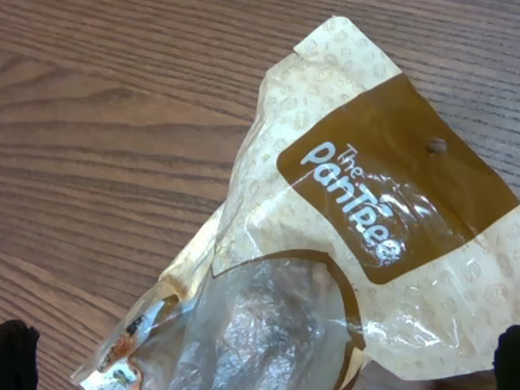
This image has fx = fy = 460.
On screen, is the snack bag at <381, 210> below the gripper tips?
No
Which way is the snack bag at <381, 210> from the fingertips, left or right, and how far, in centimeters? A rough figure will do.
4 to the right
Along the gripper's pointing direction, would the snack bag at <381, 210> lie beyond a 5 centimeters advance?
Yes
